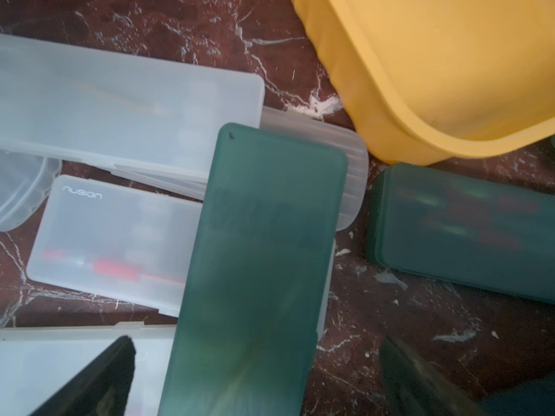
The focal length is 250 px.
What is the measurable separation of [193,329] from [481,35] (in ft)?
1.037

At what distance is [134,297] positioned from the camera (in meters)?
0.158

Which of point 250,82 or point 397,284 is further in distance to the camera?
point 397,284

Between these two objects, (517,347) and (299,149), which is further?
(517,347)

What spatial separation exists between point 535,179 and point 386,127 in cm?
16.1

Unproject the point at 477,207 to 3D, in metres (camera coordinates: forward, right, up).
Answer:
(0.190, 0.140, 0.001)

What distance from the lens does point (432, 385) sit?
0.074 metres

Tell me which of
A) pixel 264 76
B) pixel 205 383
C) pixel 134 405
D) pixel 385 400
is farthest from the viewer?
pixel 264 76

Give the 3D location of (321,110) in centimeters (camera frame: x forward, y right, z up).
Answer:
(21.4, 3.6, 7.7)

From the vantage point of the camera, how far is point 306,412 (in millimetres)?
178

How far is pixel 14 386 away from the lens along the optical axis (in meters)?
0.138

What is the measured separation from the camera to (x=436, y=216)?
0.186 metres

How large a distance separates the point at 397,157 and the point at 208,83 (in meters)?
0.137

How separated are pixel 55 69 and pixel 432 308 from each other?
31.0cm

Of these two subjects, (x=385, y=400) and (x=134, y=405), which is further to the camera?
(x=385, y=400)

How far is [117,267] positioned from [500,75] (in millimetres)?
336

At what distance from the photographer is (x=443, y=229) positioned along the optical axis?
0.185m

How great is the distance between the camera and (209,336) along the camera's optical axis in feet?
0.403

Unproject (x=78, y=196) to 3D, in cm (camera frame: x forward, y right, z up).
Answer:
(15.8, -13.6, 0.8)

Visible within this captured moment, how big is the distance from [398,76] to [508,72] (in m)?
0.095

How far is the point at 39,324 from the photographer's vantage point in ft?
0.544

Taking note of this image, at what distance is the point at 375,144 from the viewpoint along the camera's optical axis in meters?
0.185

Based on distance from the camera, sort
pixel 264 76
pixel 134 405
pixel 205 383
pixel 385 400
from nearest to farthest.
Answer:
1. pixel 205 383
2. pixel 134 405
3. pixel 385 400
4. pixel 264 76
